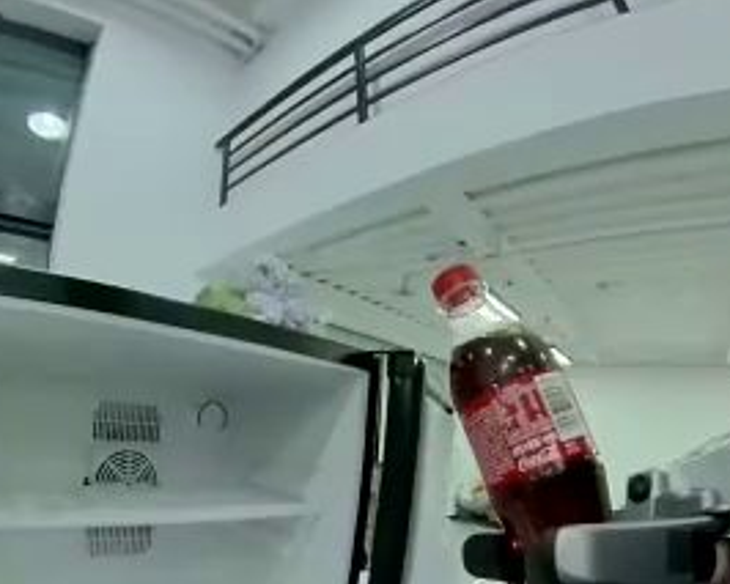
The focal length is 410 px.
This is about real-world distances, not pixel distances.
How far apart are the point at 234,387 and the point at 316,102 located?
292.3cm

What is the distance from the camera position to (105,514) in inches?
9.76

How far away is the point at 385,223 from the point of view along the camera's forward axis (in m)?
2.998

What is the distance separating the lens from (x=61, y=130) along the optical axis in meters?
2.878

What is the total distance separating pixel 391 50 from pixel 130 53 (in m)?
2.244

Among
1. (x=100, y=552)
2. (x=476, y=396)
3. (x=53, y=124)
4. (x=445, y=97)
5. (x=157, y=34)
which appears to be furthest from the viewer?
(x=157, y=34)

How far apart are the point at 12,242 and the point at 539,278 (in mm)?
4181

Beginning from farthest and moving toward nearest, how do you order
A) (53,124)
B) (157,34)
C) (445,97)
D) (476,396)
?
(157,34) → (53,124) → (445,97) → (476,396)

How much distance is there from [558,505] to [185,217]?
3.570 metres

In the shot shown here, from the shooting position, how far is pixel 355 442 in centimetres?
43.3

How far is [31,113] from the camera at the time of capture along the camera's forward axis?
2704mm

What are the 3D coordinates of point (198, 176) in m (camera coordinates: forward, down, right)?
(3.505, -1.064, -1.364)

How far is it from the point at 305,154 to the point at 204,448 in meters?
2.697

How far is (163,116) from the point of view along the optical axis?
333.5 centimetres

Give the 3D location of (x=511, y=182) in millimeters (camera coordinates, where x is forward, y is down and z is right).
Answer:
(2623, -650, 865)

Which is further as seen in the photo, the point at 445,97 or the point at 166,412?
the point at 445,97

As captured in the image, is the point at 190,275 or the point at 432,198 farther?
the point at 190,275

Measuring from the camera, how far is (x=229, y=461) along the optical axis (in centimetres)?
51.5

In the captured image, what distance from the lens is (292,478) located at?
46.1cm

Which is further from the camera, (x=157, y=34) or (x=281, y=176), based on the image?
(x=157, y=34)

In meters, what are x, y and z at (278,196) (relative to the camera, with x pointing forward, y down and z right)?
(2.976, -0.689, -0.574)

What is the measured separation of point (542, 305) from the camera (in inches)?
168.70

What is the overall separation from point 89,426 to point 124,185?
10.376 ft
